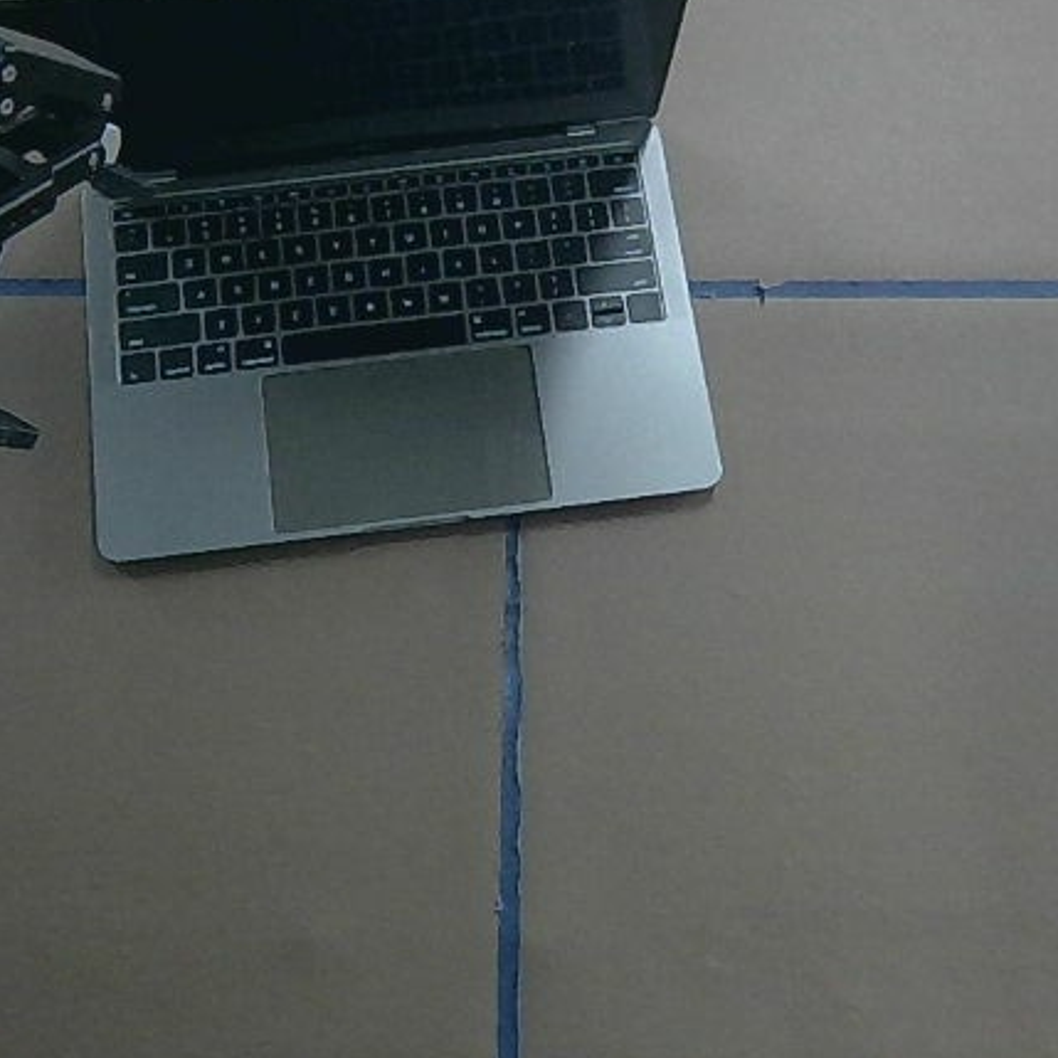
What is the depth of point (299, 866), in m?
0.793
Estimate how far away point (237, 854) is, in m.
0.794
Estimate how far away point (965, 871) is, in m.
0.792
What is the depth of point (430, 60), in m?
0.913
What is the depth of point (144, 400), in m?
0.863
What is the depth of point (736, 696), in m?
0.824
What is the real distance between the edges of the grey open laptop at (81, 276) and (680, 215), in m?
0.312
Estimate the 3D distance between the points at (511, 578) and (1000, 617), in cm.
23.7
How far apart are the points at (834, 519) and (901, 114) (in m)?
0.240
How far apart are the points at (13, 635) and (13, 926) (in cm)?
13.6
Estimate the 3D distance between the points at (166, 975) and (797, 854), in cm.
29.2
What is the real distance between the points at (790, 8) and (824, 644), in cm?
37.0
